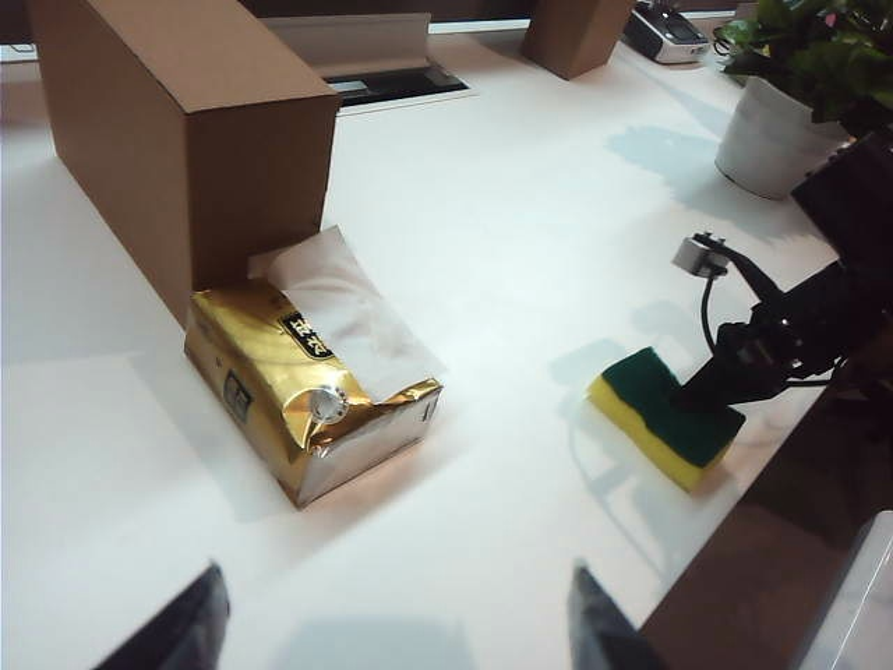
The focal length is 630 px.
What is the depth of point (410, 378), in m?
0.394
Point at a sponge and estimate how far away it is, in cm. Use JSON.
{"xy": [666, 415], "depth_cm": 48.2}
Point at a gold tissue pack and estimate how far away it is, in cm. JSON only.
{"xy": [311, 404], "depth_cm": 35.1}
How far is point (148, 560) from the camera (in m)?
0.328
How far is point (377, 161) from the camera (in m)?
0.661
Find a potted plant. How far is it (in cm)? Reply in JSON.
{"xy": [796, 84], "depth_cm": 77.3}
